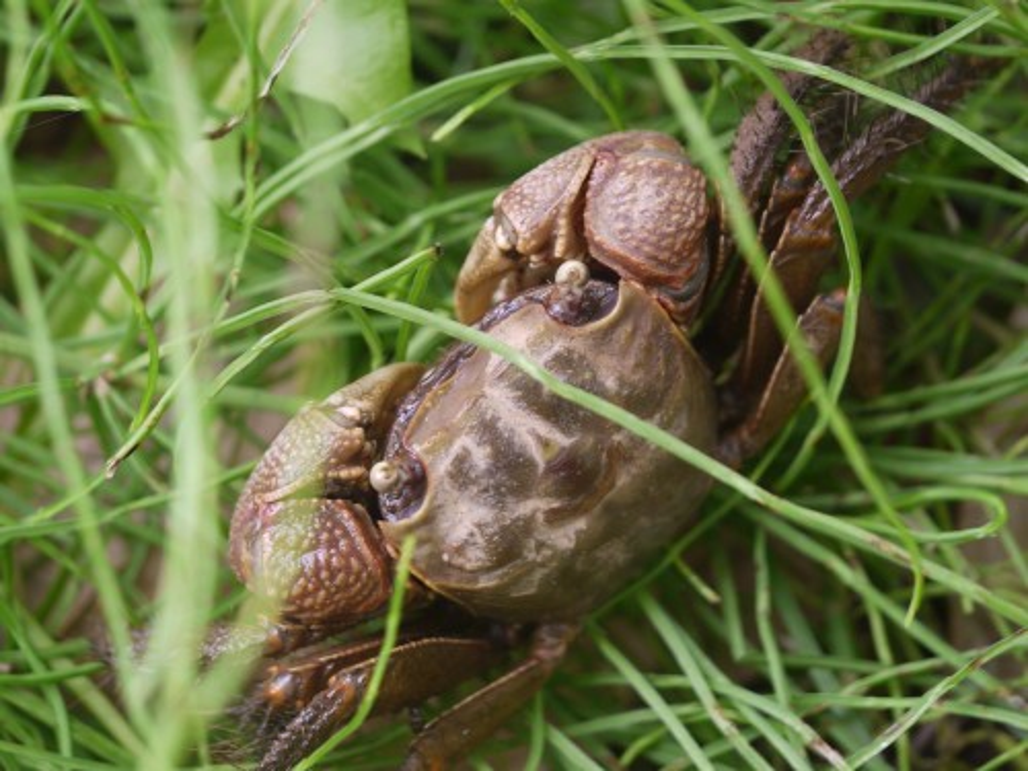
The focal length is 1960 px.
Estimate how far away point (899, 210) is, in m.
0.202
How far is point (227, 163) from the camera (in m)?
0.201
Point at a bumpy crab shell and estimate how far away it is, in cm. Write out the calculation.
Location: (549, 455)
Opposite edges: (438, 591), (665, 315)
Size in the image = √((665 − 438)² + (591 − 315)²) = 357 px
Actual size ≈ 3.2 cm
Distance = focal length × actual size / size in the image = 1960 × 3.2 / 357 = 17.6 cm
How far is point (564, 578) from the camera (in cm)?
18.1
